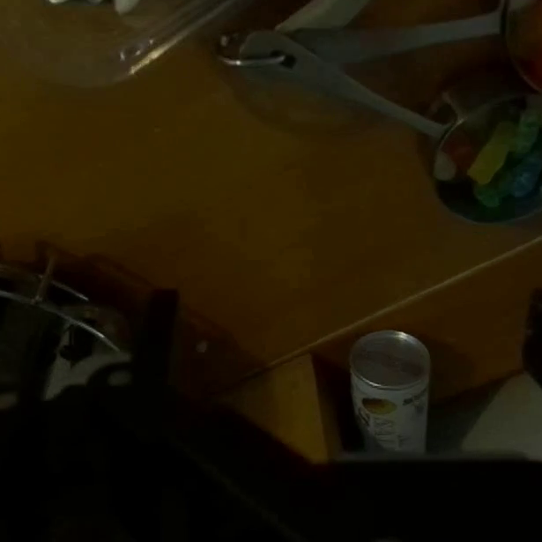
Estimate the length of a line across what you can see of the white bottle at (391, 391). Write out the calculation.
Actual size ≈ 3.8 cm
Opposite edges: (351, 391), (428, 391)
Size in pixels = 428 - 351 = 77 px
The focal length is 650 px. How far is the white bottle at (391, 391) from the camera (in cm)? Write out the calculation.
Depth = focal length × actual size / size in pixels = 650 × 3.8 / 77 = 32.1 cm
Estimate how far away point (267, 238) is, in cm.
31.5
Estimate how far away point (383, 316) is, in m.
0.342
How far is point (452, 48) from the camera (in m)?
0.257
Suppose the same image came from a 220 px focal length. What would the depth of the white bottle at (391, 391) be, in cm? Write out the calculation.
Depth = focal length × actual size / size in pixels = 220 × 3.8 / 77 = 10.9 cm
